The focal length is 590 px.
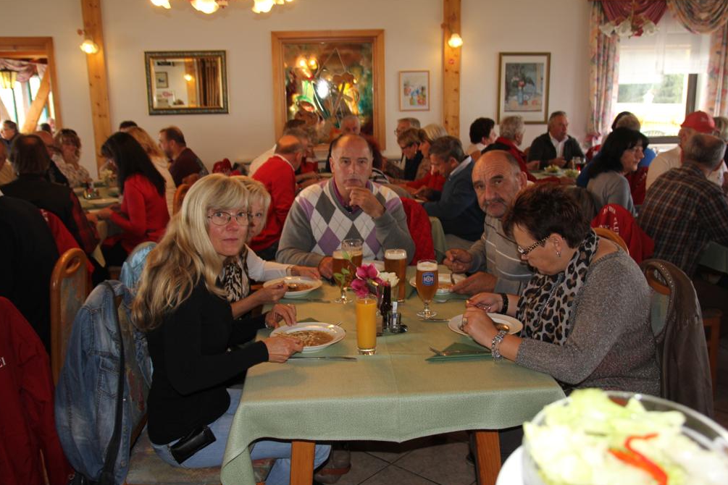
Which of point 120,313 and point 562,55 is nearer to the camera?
point 120,313

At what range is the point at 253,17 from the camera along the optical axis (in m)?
7.86

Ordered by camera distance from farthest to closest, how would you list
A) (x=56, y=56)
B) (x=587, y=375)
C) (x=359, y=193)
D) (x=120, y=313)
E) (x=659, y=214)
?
1. (x=56, y=56)
2. (x=659, y=214)
3. (x=359, y=193)
4. (x=120, y=313)
5. (x=587, y=375)

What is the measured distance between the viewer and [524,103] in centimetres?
825

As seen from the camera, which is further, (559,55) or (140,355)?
(559,55)

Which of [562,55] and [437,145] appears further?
[562,55]

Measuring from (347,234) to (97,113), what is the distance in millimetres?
6507

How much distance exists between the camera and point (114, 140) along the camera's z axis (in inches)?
162

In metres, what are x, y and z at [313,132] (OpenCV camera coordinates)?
(-0.63, -1.38, 7.44)

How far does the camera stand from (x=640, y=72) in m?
8.53

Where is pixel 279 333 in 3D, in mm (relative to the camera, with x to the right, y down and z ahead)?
(-267, 286, 1872)

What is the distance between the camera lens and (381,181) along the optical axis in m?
4.68

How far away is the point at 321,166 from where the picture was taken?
26.7 feet

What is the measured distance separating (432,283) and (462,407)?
2.01ft

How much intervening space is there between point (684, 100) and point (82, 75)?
27.8 feet

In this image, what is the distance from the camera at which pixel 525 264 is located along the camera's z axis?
7.68 feet

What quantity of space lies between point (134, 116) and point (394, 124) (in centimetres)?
354

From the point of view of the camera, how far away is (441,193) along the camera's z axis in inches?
186

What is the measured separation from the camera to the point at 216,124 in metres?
8.12

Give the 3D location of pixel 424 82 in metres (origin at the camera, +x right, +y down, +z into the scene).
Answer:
(0.82, -2.17, 8.09)

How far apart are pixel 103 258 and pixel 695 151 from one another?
13.1 feet

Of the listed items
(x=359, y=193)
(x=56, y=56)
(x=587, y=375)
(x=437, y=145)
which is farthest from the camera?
(x=56, y=56)

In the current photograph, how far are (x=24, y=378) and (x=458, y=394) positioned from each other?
138 cm
